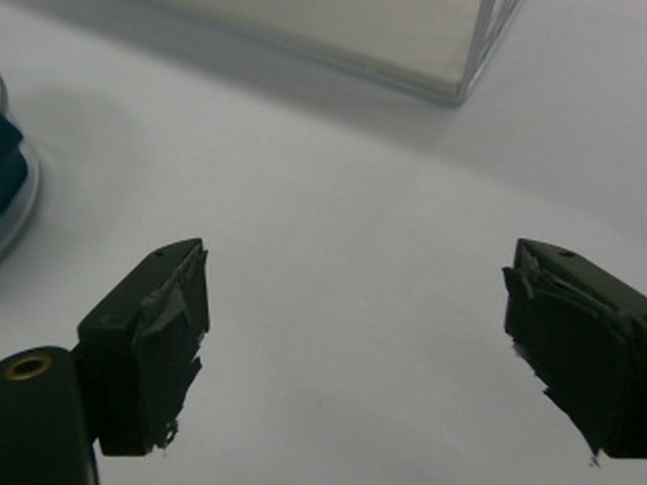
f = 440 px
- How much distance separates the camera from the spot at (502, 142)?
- 24.3 cm
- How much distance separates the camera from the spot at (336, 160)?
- 24.5 cm
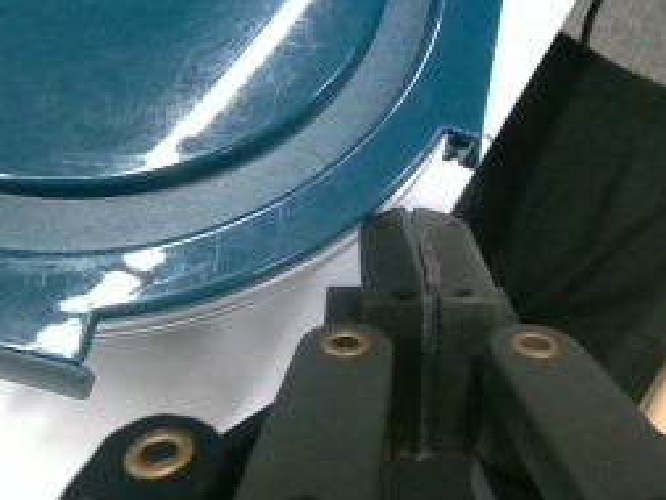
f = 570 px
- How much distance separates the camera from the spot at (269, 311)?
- 15.4 cm
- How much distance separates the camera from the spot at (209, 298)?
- 9.9 cm
